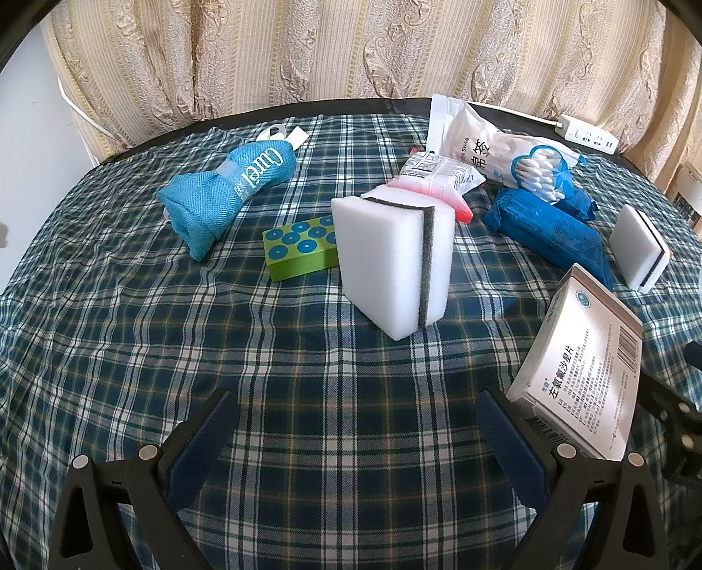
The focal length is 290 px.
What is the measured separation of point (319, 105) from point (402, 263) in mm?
376

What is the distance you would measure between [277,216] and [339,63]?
31.2 cm

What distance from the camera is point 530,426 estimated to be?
0.226 ft

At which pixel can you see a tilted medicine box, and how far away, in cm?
(585, 366), 8.8 cm

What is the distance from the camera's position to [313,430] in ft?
0.337

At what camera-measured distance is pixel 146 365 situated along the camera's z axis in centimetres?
11.9

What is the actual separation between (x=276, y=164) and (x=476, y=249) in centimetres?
14.2

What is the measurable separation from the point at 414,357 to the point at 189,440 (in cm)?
9.5

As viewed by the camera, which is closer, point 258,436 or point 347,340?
point 258,436

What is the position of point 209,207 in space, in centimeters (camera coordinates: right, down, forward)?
(-8.5, -4.8, 15.4)

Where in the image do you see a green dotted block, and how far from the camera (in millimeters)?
[301, 248], 148 millimeters

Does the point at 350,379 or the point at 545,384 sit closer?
the point at 545,384

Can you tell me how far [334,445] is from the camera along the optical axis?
0.099 meters

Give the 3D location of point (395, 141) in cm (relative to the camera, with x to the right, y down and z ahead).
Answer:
(4.4, -14.8, 26.6)

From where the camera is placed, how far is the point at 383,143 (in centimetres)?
26.4

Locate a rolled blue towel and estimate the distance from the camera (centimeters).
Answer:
(226, 192), 16.0 centimeters

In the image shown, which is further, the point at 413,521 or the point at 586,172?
the point at 586,172

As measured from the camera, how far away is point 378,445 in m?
0.098

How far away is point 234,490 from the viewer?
3.36 inches

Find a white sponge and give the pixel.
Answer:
(394,264)

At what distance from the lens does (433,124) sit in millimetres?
210
